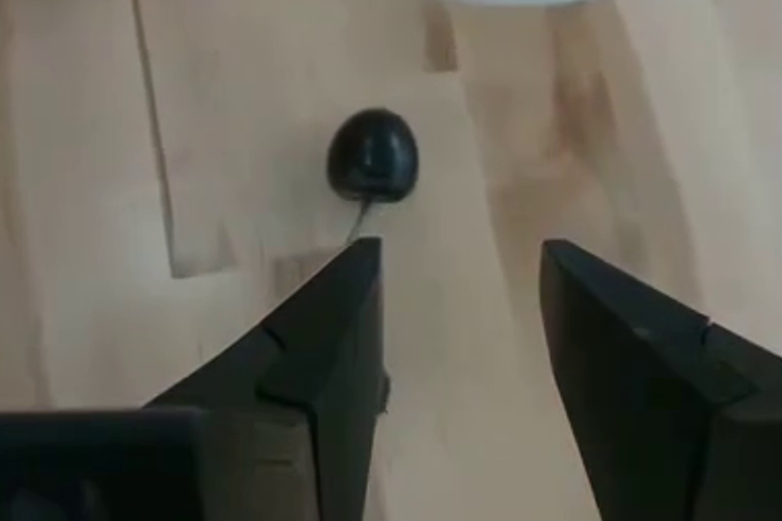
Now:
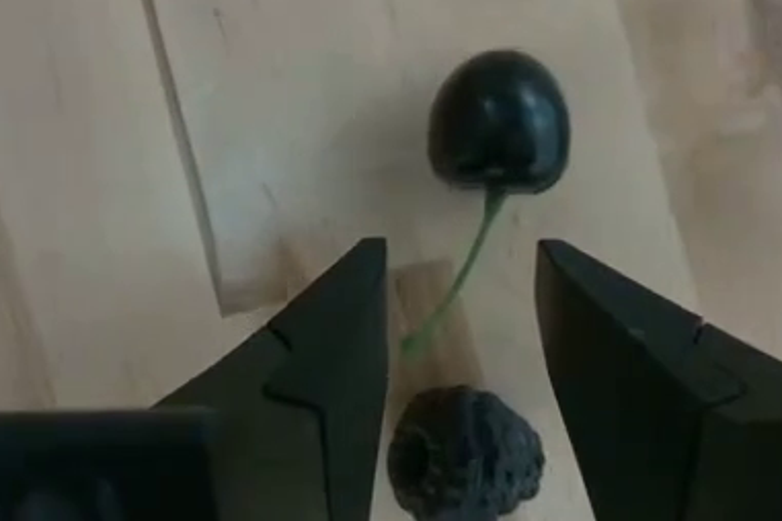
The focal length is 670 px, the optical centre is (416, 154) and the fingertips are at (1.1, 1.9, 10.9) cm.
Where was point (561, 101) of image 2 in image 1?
[414, 144]
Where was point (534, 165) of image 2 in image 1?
[393, 185]
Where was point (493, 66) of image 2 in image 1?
[373, 118]
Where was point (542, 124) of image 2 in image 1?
[401, 158]
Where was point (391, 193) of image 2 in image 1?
[298, 198]
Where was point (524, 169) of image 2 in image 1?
[386, 188]
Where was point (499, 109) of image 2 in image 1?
[375, 147]
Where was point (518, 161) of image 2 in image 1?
[383, 182]
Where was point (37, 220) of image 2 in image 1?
[46, 197]
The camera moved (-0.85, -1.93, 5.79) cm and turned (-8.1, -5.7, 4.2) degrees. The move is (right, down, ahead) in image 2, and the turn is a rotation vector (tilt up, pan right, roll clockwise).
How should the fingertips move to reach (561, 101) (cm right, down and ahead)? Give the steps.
Same point in image 1: (414, 144)
Lens distortion: small
Corrected for the turn = (414, 144) rotated by (8.1, 5.7, -4.2) degrees = (477, 46)
Parallax in x = 477 - 561 = -84 px
Pixels from centre = 477 - 416 = 61 px
Depth = (focal length * move right - pixels from centre * move ahead) / parallax = (670 * (-0.85) - 61 * 5.79) / (-84) = (-569.5 - 353.19) / (-84) = -922.69 / (-84) = 11.0 cm
Right of the camera = (x - centre x) * depth / focal length = (561 - 416) * 11.0 / 670 = 2.4 cm
Down from the camera = (y - centre y) * depth / focal length = (101 - 154) * 11.0 / 670 = -0.9 cm
Offset = (right, down, depth) - fingertips = (2.4, -0.9, 11.0) - (1.1, 1.9, 10.9) = (1.3, -2.8, 0.1) cm
Between the fingers? no
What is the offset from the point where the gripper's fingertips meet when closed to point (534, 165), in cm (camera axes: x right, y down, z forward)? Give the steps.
Same point in image 1: (393, 185)
Lens distortion: small
Corrected for the turn = (393, 185) rotated by (8.1, 5.7, -4.2) degrees = (459, 89)
Parallax in y = 89 - 165 = -76 px
Pixels from centre = 89 - 154 = -65 px
Depth = (focal length * move down - pixels from centre * move ahead) / parallax = (670 * (-1.93) - (-65) * 5.79) / (-76) = (-1293.1 - (-376.35)) / (-76) = -916.75 / (-76) = 12.1 cm
Right of the camera = (x - centre x) * depth / focal length = (534 - 416) * 12.1 / 670 = 2.1 cm
Down from the camera = (y - centre y) * depth / focal length = (165 - 154) * 12.1 / 670 = 0.2 cm
Offset = (right, down, depth) - fingertips = (2.1, 0.2, 12.1) - (1.1, 1.9, 10.9) = (1.0, -1.7, 1.2) cm
Between the fingers? no
